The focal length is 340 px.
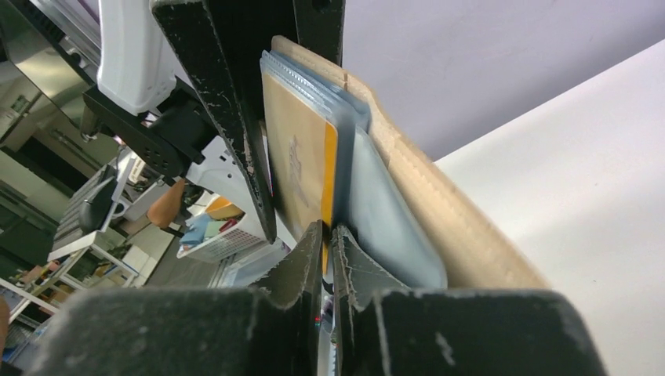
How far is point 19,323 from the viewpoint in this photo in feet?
9.099

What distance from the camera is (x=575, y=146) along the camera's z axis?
496 millimetres

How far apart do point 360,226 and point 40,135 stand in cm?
530.8

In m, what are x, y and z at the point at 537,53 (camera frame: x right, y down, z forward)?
(0.369, -0.242, 0.599)

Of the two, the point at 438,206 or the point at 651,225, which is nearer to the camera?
the point at 438,206

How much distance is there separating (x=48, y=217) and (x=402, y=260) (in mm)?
5311

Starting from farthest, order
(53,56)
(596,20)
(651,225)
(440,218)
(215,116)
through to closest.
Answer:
1. (596,20)
2. (53,56)
3. (651,225)
4. (215,116)
5. (440,218)

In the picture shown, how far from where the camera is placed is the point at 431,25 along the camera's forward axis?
588mm

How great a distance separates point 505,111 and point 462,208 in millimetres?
672

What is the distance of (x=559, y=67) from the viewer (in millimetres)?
609

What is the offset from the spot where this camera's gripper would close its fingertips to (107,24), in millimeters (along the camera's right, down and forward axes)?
(-192, -160, 142)

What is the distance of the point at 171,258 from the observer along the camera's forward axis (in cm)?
403.1

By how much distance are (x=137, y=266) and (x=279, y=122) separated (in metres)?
4.604

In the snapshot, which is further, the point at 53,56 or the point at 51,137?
the point at 51,137

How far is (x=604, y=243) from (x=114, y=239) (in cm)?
499.0

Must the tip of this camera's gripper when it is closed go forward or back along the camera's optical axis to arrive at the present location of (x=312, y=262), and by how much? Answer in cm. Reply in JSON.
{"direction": "back", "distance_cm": 5.3}

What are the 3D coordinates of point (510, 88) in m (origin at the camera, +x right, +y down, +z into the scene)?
(0.341, -0.192, 0.638)

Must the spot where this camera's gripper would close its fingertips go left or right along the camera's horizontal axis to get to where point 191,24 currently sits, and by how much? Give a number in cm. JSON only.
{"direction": "left", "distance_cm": 5.3}

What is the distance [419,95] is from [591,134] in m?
0.288

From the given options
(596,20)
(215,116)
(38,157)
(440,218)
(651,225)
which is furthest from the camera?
(38,157)

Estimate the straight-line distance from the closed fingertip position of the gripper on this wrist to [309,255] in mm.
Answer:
48

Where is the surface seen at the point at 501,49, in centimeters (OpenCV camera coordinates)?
(30.5, -24.9, 60.1)

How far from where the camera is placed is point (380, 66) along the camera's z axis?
636 millimetres

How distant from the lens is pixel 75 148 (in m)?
4.219

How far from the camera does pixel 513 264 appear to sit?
3.07 inches

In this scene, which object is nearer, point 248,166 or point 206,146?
point 248,166

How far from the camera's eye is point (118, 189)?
549 mm
